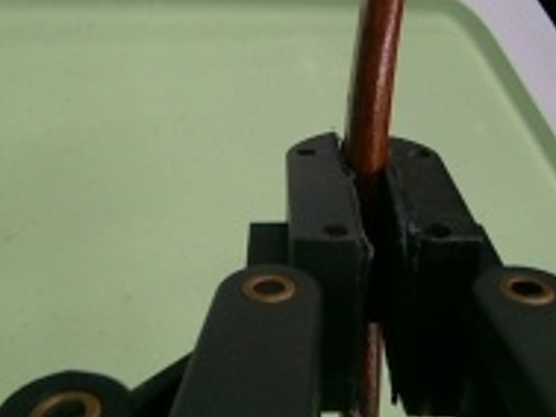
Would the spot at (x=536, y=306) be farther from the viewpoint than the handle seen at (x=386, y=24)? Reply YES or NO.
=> NO
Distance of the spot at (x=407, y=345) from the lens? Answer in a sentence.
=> The camera is 8.4 cm from the spot at (x=407, y=345).
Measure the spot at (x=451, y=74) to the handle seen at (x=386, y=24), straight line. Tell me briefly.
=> Straight line: 27.7 cm.
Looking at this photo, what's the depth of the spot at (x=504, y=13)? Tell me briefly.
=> Roughly 47.9 cm.
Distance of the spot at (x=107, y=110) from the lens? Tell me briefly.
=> About 18.6 cm from the camera.
